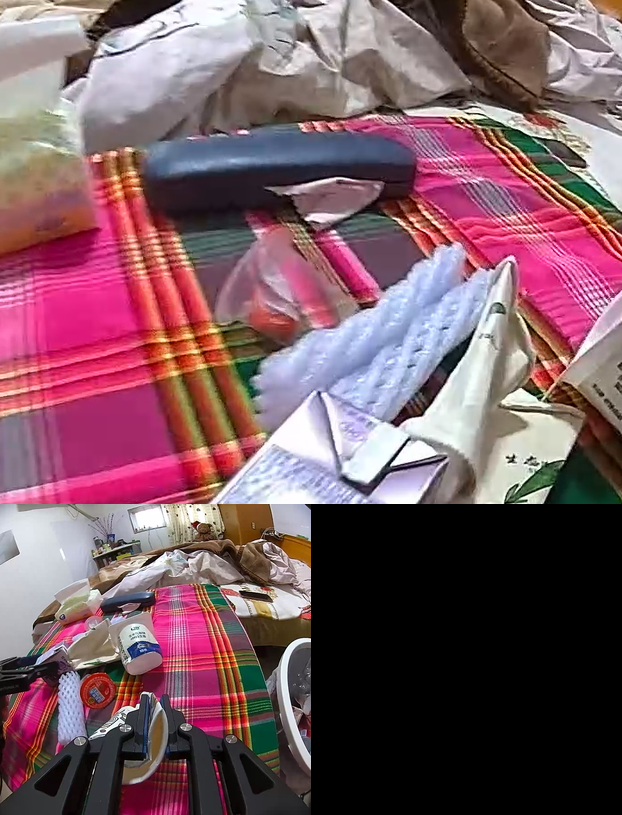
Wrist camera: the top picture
From the viewpoint of this photo, the dark case @ [276, 170] is 27.8 cm away.
From where the picture was taken, the surface at [270, 210] is about 28.4 cm away.
Weighing the surface at [384, 105] against the surface at [158, 491] for camera distance, the nearer is the surface at [158, 491].
The surface at [512, 170] and the surface at [468, 358] differ in depth, and the closer of them is the surface at [468, 358].
From the viewpoint of this photo, the surface at [236, 353] is 20.3 cm away.
As the crow flies, the dark case @ [276, 170] to the surface at [512, 170] is 18.7 cm.
The segment joining the surface at [270, 210] and the surface at [56, 447] has a length of 16.2 cm.
